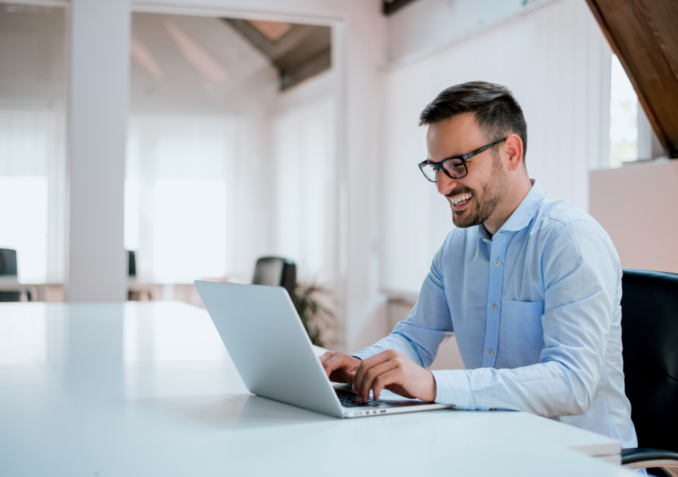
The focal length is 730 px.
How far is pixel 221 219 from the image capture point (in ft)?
17.9

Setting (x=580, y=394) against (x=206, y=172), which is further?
(x=206, y=172)

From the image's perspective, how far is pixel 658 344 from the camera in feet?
4.94

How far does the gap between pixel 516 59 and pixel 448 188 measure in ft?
8.82

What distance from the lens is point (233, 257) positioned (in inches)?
215

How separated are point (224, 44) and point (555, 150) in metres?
2.85

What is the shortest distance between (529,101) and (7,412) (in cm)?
332

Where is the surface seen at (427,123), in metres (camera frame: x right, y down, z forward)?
(0.20, -0.26, 1.67)

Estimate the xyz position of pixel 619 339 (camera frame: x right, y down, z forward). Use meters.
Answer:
(0.59, 0.21, 1.53)

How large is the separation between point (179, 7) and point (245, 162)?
4.00 feet

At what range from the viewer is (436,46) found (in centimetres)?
486

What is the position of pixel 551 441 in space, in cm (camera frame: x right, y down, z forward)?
(29, 28, 100)

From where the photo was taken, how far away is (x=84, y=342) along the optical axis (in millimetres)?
2107

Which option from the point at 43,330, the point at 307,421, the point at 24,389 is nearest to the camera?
the point at 307,421

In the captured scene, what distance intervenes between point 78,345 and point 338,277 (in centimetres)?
375

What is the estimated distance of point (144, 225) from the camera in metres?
5.25

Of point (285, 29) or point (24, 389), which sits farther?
point (285, 29)

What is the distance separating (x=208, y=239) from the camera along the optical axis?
17.7ft

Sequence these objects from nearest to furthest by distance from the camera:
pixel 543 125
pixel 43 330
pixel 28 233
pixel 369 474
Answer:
pixel 369 474 → pixel 43 330 → pixel 543 125 → pixel 28 233

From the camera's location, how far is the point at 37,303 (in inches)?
133

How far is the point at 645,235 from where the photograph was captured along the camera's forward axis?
2766mm

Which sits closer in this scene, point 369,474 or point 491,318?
point 369,474

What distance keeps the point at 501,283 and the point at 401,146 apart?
12.5 feet
